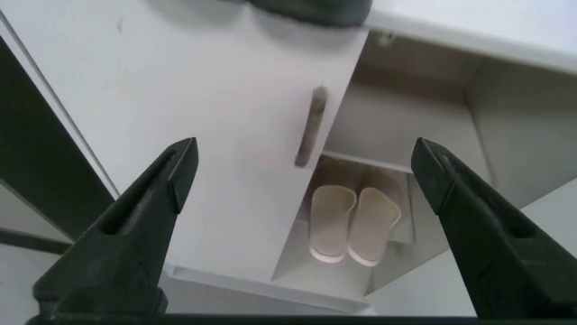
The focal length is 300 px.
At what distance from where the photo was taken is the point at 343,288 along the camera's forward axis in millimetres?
685

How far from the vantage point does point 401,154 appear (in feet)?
1.43

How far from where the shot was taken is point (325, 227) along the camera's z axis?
550 mm

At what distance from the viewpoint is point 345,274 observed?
2.293ft

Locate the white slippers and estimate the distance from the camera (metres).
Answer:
(355, 224), 0.541 metres

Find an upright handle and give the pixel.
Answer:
(310, 126)

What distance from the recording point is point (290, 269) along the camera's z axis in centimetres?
69.9

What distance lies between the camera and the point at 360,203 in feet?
1.82

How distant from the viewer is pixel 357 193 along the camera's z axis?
603 mm
